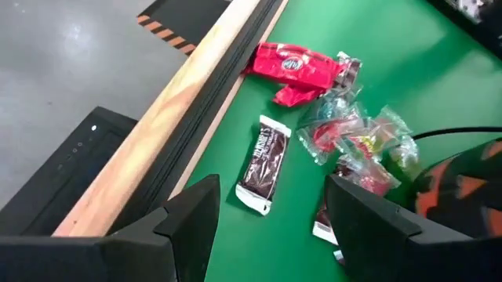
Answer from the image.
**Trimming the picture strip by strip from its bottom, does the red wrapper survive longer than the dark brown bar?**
Yes.

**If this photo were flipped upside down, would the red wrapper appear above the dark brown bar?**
No.

